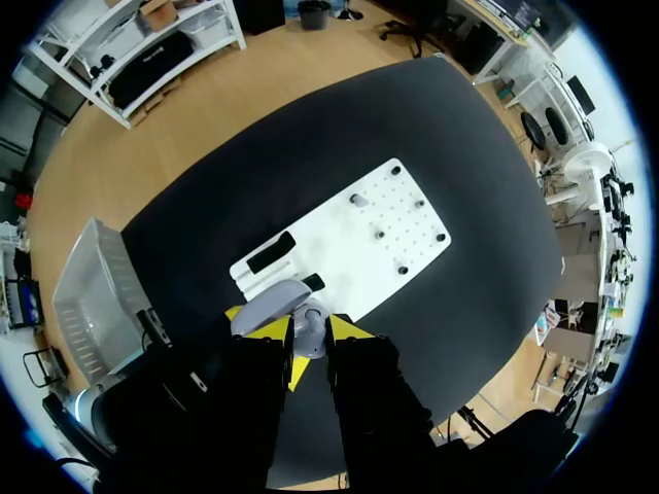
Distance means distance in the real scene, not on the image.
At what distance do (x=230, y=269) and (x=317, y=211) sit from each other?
147mm

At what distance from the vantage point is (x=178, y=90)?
1.133 m

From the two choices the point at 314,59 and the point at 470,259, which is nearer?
the point at 470,259

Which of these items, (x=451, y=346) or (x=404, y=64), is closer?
(x=451, y=346)

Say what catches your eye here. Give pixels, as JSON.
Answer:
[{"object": "small grey earbud", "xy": [308, 317]}, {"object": "grey box", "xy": [96, 298]}]

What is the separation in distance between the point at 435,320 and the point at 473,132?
1.226ft

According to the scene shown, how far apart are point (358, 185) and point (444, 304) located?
22.7 cm

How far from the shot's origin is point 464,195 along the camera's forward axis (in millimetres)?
307

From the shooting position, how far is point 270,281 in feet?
0.932

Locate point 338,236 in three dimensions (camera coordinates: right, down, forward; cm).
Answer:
(2.8, -0.5, 29.1)

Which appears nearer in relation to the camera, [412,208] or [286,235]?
[286,235]

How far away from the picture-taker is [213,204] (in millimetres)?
299

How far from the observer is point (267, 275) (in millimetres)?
284

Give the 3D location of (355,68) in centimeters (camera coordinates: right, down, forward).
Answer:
(26.9, -119.6, 115.4)

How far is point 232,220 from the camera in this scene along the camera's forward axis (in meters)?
0.297

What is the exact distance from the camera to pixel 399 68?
330mm

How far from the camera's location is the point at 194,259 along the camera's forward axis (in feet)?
0.956

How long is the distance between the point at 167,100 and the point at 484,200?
6.421 feet
